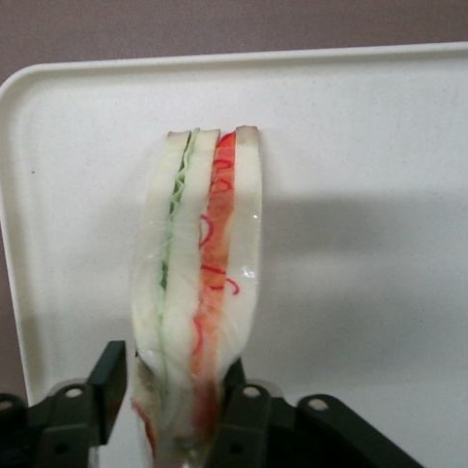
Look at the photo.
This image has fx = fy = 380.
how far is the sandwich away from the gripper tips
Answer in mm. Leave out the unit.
43
